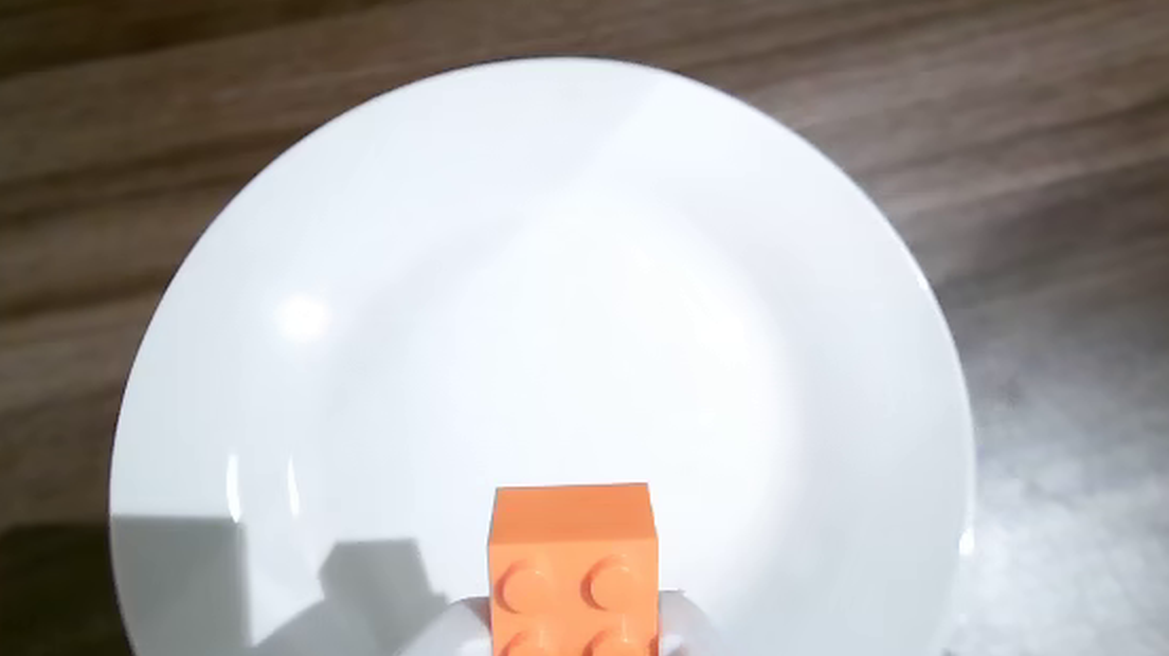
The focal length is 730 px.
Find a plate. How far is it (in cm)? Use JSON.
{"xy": [380, 331], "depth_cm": 16.4}
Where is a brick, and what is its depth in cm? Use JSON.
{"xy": [570, 640], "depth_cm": 7.8}
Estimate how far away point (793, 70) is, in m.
0.193
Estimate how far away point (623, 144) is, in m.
0.170
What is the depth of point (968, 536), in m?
0.135
